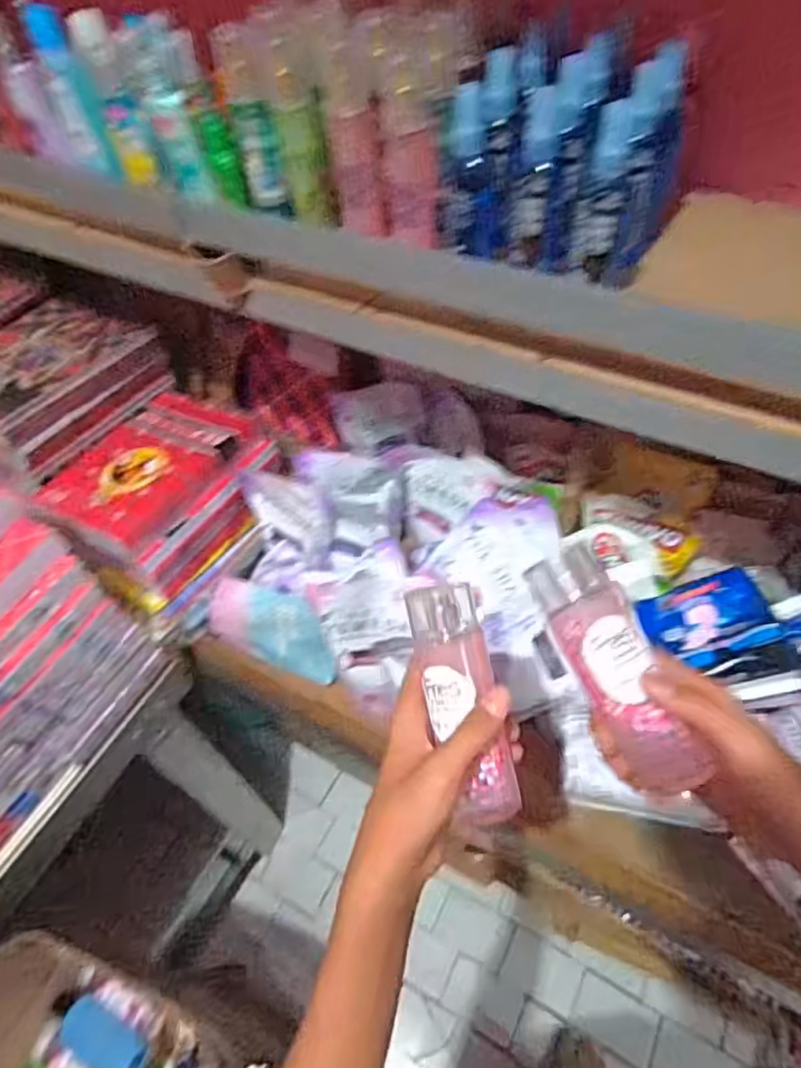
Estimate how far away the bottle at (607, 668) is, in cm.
35.9
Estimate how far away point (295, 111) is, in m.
0.53
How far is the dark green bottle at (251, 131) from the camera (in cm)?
55.9
